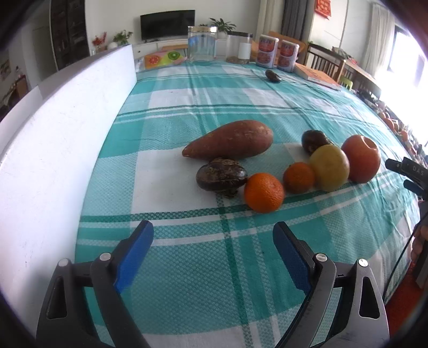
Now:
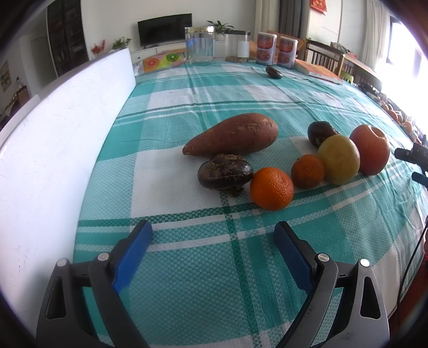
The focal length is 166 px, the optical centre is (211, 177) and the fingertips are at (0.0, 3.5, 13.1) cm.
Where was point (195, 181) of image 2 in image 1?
[193, 182]
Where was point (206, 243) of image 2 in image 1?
[202, 241]
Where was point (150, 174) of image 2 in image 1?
[150, 174]
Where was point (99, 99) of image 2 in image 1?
[101, 97]
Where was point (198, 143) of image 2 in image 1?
[197, 146]
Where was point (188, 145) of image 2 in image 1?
[187, 148]
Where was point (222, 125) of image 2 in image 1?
[220, 131]
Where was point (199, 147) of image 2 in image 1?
[198, 150]
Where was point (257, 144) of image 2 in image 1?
[252, 149]
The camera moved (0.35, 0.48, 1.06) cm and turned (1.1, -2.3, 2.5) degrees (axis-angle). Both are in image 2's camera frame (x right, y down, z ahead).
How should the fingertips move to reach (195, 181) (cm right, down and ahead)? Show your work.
In image 1: (193, 182)
Lens distortion: small
Corrected for the turn = (193, 182) rotated by (-1.1, 2.3, -2.5) degrees = (200, 186)
Shift in x = 200 - 195 = 5 px, too small to triangulate
Estimated depth ≈ 14.3 cm
Right of the camera = (x - centre x) × depth / focal length = (195 - 211) × 14.3 / 166 = -1.4 cm
Down from the camera = (y - centre y) × depth / focal length = (181 - 177) × 14.3 / 166 = 0.3 cm
From the fingertips = (right, down, depth) - fingertips = (-1.4, 0.3, 14.3) - (0.0, 3.5, 13.1) = (-1.4, -3.2, 1.2) cm
Is that point where the fingertips would close? no
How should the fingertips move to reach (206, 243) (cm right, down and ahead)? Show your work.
In image 1: (202, 241)
Lens distortion: small
Corrected for the turn = (202, 241) rotated by (-1.1, 2.3, -2.5) degrees = (212, 245)
Shift in x = 212 - 206 = 6 px, too small to triangulate
Estimated depth ≈ 10.9 cm
Right of the camera ≈ -0.4 cm
Down from the camera ≈ 4.6 cm
From the fingertips = (right, down, depth) - fingertips = (-0.4, 4.6, 10.9) - (0.0, 3.5, 13.1) = (-0.4, 1.1, -2.2) cm
Is that point where the fingertips would close? yes
